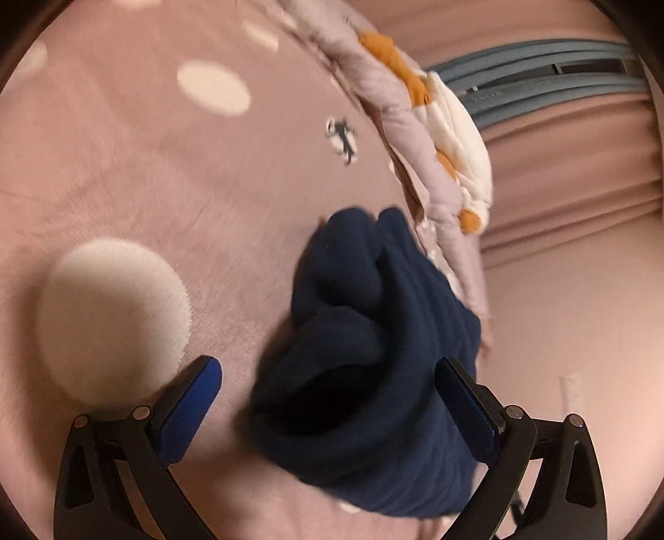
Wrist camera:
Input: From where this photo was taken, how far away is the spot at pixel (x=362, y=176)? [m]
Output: 0.284 metres
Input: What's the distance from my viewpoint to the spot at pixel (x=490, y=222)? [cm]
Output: 128.9 centimetres
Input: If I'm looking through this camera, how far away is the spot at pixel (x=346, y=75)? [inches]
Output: 14.2 inches
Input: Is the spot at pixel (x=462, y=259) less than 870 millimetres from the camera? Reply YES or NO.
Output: YES
